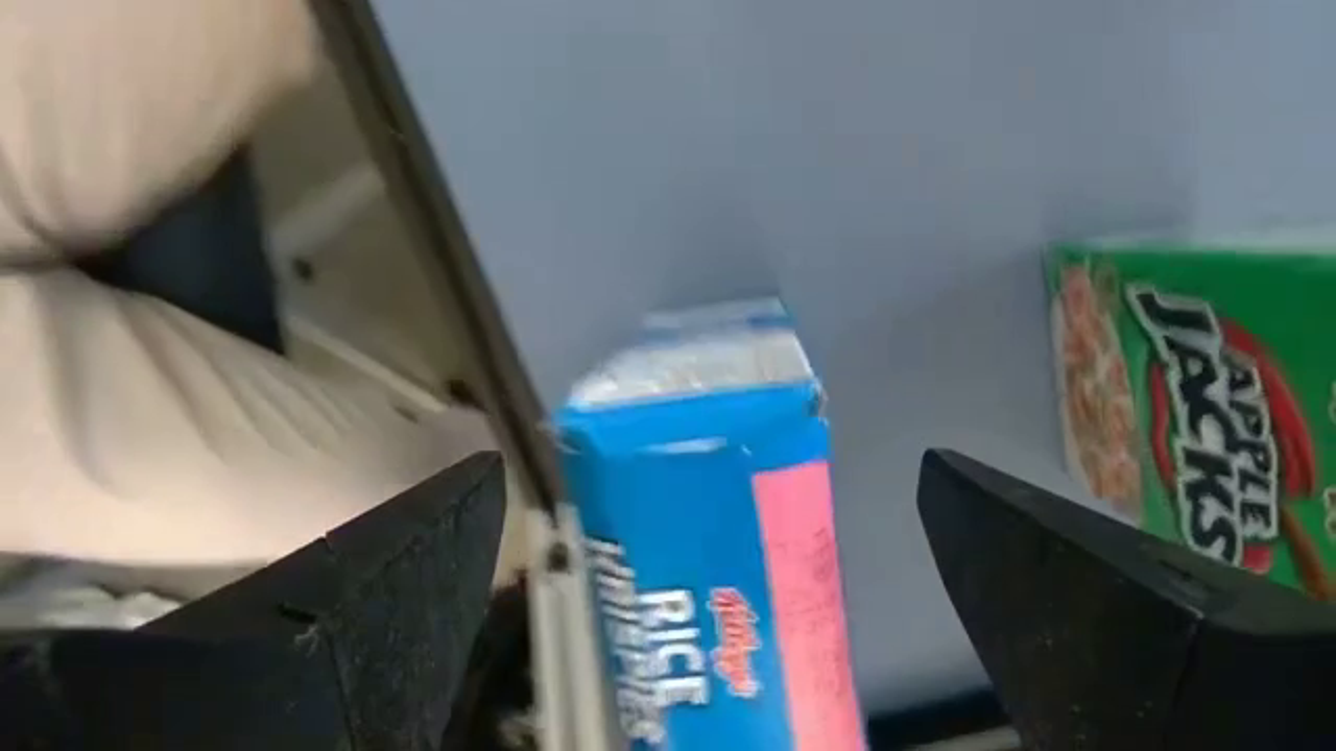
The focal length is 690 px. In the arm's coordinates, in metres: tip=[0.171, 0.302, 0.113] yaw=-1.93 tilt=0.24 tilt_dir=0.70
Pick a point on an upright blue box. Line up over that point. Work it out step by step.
Upright blue box: at (700, 530)
Where the gripper would land: (725, 494)
Offset right in the image: about -0.004 m
Offset up in the image: about -0.006 m
Image right, in the arm's axes = (cos(yaw), sin(yaw)) = (cos(-1.93), sin(-1.93)) = (-0.352, -0.936)
Image up, in the arm's axes = (-sin(yaw), cos(yaw)) = (0.936, -0.352)
Move = offset right * image right + offset up * image up = -0.004 * (-0.352, -0.936) + (-0.006) * (0.936, -0.352) = (-0.004, 0.006) m
Target = tip + move = (0.171, 0.302) + (-0.004, 0.006) = (0.167, 0.308) m
Distance to move = sqrt((-0.004)^2 + 0.006^2) = 0.007 m
Lined up before moving (within 0.02 m)? 0.007 < 0.02, so yes
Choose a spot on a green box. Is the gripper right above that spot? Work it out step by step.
Green box: at (1201, 451)
Where the gripper would land: (725, 494)
Offset right in the image: about 0.092 m
Offset up in the image: about -0.004 m
Image right, in the arm's axes = (cos(yaw), sin(yaw)) = (cos(-1.93), sin(-1.93)) = (-0.352, -0.936)
Image up, in the arm's axes = (-sin(yaw), cos(yaw)) = (0.936, -0.352)
Move = offset right * image right + offset up * image up = 0.092 * (-0.352, -0.936) + (-0.004) * (0.936, -0.352) = (-0.036, -0.085) m
Target = tip + move = (0.171, 0.302) + (-0.036, -0.085) = (0.135, 0.217) m
Distance to move = sqrt((-0.036)^2 + (-0.085)^2) = 0.092 m
Lined up (within 0.02 m)? 0.092 >= 0.02, so no
